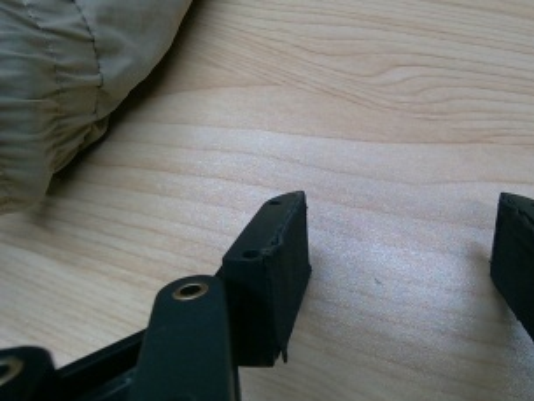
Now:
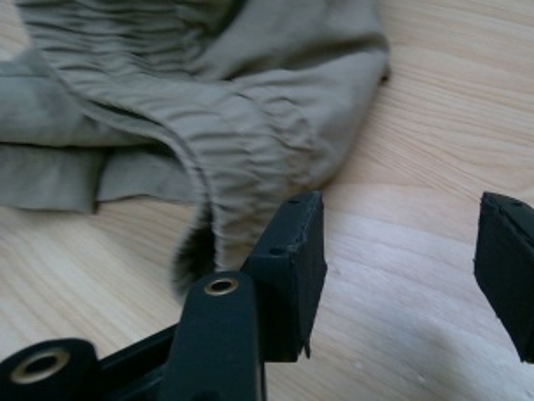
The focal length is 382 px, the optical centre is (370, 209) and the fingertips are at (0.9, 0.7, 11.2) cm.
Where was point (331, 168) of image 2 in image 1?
[136, 67]
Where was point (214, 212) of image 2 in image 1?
out of view
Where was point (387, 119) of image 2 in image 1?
[227, 19]
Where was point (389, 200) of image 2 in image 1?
[228, 104]
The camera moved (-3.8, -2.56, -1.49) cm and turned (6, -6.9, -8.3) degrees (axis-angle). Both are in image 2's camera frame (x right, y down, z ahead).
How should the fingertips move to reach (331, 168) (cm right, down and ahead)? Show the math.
In image 1: (136, 67)
Lens distortion: small
Without the rotation = (136, 67) rotated by (-6, 6.9, 8.3) degrees = (219, 92)
Shift in x = 219 - 331 = -112 px
Pixels from centre = 219 - 370 = -151 px
Depth = (focal length * move right - pixels from centre * move ahead) / shift = (382 * (-3.8) - (-151) * (-1.49)) / (-112) = (-1451.6 - 224.99) / (-112) = -1676.59 / (-112) = 15.0 cm
Right of the camera = (x - centre x) * depth / focal length = (331 - 370) * 15.0 / 382 = -1.5 cm
Down from the camera = (y - centre y) * depth / focal length = (168 - 209) * 15.0 / 382 = -1.6 cm
Offset = (right, down, depth) - fingertips = (-1.5, -1.6, 15.0) - (0.9, 0.7, 11.2) = (-2.4, -2.3, 3.8) cm
Would closing now pinch that exact spot? no
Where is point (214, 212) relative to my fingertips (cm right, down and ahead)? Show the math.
In image 1: out of view, so can't triangulate
Depth by eye: about 10.1 cm
Right of the camera = (x - centre x) * depth / focal length = (214 - 370) * 10.1 / 382 = -4.1 cm
Down from the camera = (y - centre y) * depth / focal length = (212 - 209) * 10.1 / 382 = 0.1 cm
Offset = (right, down, depth) - fingertips = (-4.1, 0.1, 10.1) - (0.9, 0.7, 11.2) = (-5.0, -0.6, -1.1) cm
Would closing now pinch that exact spot? no
